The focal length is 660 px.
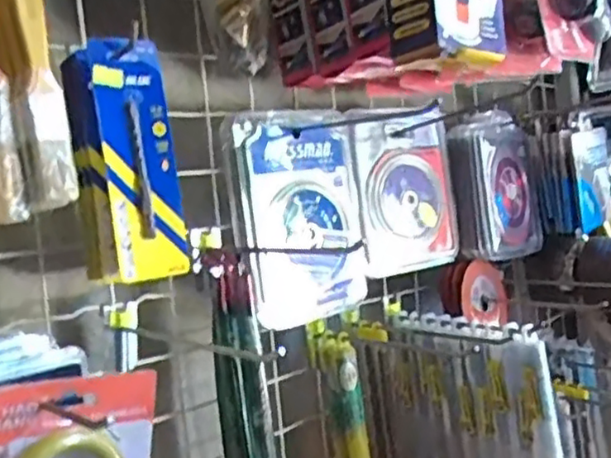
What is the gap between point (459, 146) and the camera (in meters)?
0.730

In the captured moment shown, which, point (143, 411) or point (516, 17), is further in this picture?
point (516, 17)

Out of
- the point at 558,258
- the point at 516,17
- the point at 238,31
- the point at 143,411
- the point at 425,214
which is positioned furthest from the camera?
the point at 558,258

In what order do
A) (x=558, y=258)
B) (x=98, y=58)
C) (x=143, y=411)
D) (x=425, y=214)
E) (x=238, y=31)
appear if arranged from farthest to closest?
(x=558, y=258), (x=425, y=214), (x=238, y=31), (x=98, y=58), (x=143, y=411)

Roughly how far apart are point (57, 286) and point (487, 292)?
460 mm

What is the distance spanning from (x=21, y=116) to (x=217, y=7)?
0.613 ft

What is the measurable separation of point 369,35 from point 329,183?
159 millimetres

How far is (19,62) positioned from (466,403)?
0.487m

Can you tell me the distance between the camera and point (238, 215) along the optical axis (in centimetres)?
59.0

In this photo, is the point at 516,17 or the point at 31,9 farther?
the point at 516,17

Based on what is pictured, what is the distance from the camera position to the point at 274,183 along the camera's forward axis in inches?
24.06

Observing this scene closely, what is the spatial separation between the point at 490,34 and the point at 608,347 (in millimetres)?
638

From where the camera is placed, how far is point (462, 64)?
19.77 inches

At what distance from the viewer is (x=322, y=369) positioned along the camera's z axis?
0.656 meters

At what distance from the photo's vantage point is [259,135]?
58.6 centimetres

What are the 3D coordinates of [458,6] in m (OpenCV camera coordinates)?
(0.114, -0.166, 0.488)

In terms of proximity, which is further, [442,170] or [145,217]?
[442,170]

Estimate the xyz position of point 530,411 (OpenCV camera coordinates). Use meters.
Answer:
(0.201, 0.163, 0.583)

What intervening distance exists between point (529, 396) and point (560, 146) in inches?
14.18

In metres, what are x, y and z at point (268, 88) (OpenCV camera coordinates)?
(-0.037, -0.143, 0.672)

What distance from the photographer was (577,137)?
0.860 meters

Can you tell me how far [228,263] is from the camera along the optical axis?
0.548 metres

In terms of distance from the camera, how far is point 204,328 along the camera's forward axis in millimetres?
607
